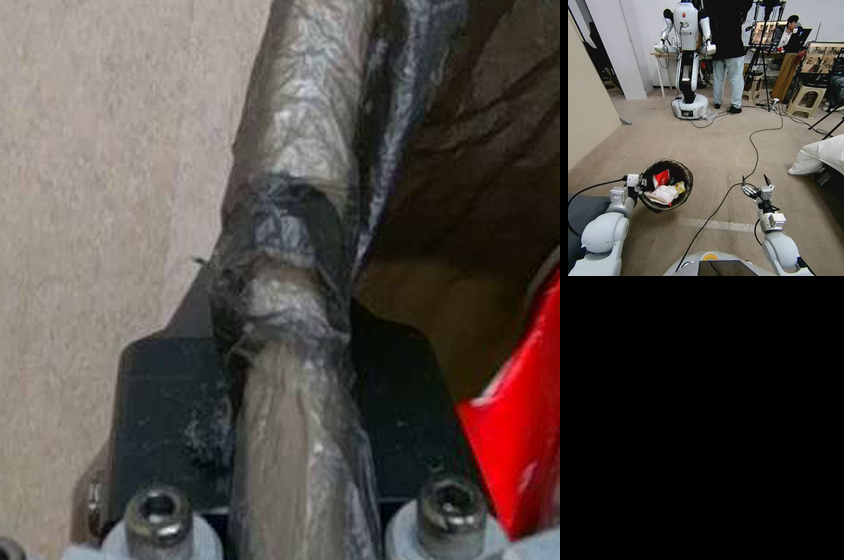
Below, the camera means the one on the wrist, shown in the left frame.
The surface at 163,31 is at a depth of 36 in.
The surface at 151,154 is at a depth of 32 in.
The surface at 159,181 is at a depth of 31 in.
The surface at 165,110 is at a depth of 33 in.
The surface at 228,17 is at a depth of 36 in.
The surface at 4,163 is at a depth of 33 in.
